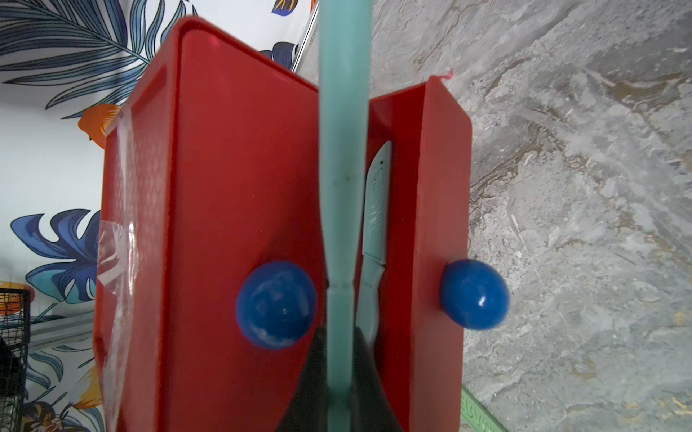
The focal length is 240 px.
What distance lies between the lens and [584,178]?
17.1 cm

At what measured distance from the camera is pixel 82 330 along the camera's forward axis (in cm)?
42.9

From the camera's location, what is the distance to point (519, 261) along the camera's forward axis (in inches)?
7.64

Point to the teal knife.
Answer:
(376,209)

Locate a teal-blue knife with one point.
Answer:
(343, 149)

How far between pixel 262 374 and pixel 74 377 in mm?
518

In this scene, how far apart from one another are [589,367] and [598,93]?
17.8 centimetres

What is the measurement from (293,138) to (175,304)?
7.3 centimetres

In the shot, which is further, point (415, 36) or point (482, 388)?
point (415, 36)

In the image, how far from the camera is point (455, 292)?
0.121 metres

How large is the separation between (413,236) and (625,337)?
6.73 inches

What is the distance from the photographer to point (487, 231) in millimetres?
209

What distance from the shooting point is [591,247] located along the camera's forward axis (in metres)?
0.168

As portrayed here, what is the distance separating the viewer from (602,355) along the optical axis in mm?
163

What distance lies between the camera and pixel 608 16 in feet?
0.545

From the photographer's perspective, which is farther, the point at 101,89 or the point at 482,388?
the point at 101,89

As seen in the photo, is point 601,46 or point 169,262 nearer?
point 169,262

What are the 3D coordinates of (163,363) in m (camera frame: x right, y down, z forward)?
(-0.056, 0.047, 0.077)

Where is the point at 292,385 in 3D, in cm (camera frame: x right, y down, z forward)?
(-2.2, 7.7, 10.9)
